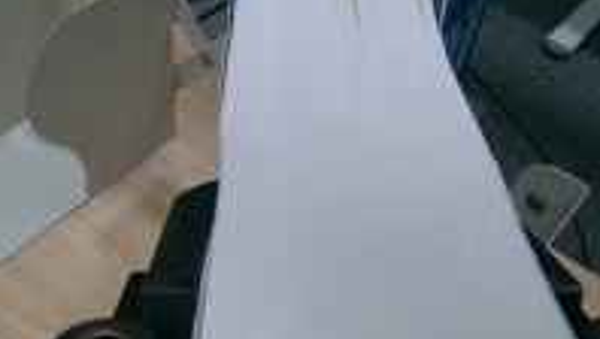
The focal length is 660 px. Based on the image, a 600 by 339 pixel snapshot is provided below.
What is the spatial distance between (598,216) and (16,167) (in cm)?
119.7

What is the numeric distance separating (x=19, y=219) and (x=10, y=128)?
3.11 inches

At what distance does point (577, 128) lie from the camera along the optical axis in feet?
4.91

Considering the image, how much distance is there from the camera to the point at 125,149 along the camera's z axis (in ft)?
1.34

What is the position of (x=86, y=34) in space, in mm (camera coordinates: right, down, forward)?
(-107, -67, 327)

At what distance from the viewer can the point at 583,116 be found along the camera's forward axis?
4.998 ft

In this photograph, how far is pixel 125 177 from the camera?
0.45 metres

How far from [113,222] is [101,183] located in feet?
0.10

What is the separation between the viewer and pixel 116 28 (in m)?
0.34

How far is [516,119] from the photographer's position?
1.50 m

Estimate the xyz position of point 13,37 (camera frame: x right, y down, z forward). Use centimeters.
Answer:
(-18.4, -8.4, 41.6)

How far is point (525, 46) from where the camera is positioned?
166.2 centimetres

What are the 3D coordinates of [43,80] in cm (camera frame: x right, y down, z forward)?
(-12.6, -4.4, 32.0)

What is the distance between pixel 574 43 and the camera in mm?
1642

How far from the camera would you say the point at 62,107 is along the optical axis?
0.34m
